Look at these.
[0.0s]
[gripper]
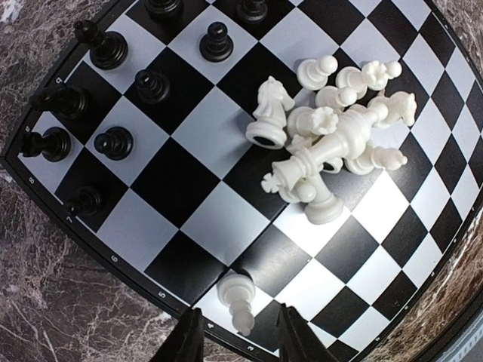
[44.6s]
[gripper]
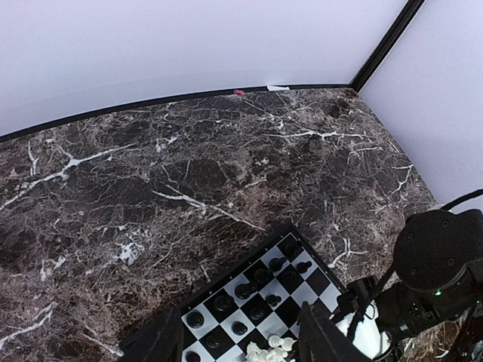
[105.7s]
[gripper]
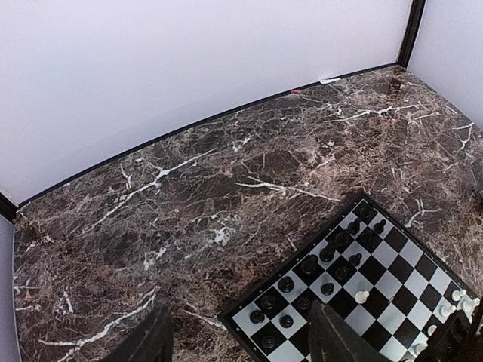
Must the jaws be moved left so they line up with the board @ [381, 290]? no
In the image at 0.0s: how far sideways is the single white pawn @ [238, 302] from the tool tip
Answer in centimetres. 0.1 cm to the left
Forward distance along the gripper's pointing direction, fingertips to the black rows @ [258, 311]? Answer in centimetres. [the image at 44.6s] 13.6 cm
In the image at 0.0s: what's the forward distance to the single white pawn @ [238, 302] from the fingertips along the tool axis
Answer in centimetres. 1.3 cm
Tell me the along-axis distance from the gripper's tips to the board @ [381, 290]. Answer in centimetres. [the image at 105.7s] 13.6 cm
